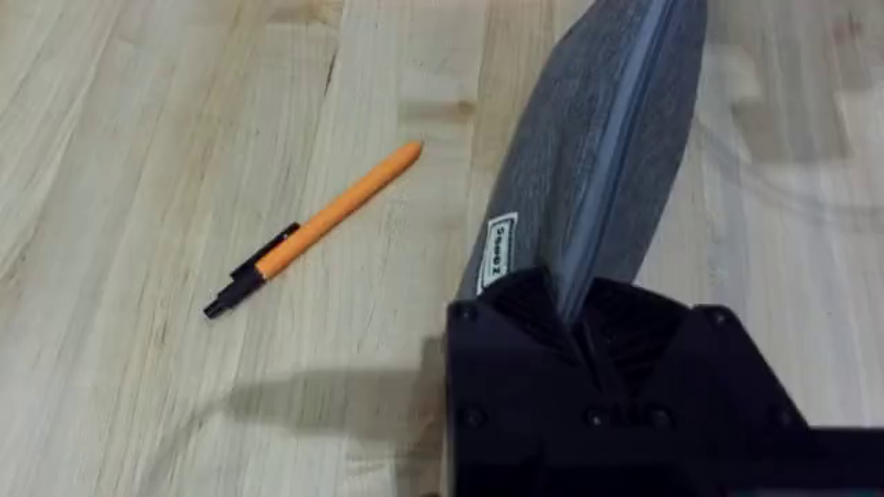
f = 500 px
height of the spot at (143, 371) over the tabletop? It's 0.0 centimetres up.
